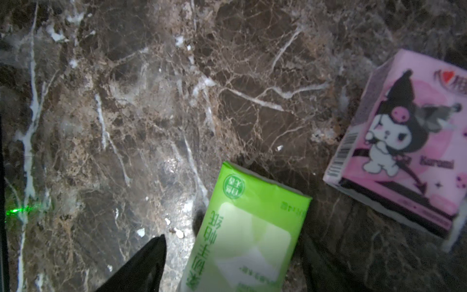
Of the two ends of the x-interval covering the pale pink packet at [398, 165] and the green packet at [247, 237], which, left or right, is set by the pale pink packet at [398, 165]? Answer: Right.
Moving the pale pink packet at [398, 165] which way, right or left, would make it less off-centre in the picture? Answer: Left.
